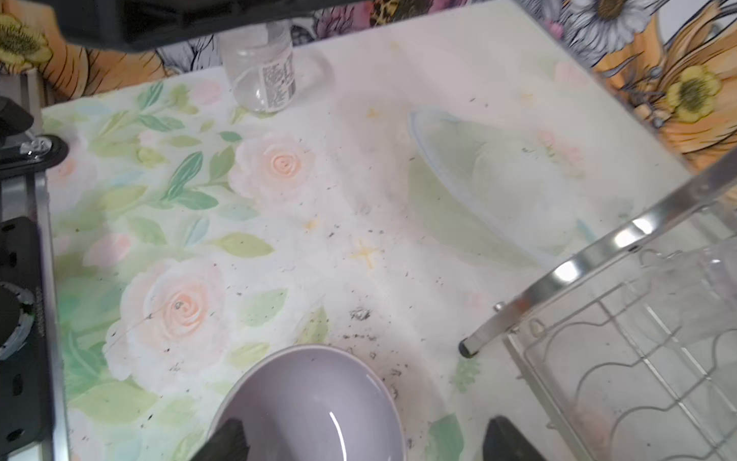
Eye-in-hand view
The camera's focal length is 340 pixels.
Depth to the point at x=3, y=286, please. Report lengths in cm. Close to 28.7 centimeters.
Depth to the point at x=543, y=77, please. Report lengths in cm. Close to 50.7 centimeters.
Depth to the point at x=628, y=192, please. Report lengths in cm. Close to 41.8 centimeters.
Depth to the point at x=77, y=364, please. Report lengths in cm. Close to 27.9 centimeters.
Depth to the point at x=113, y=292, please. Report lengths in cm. Close to 31.0 centimeters.
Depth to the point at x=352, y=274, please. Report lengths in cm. Close to 33.7 centimeters.
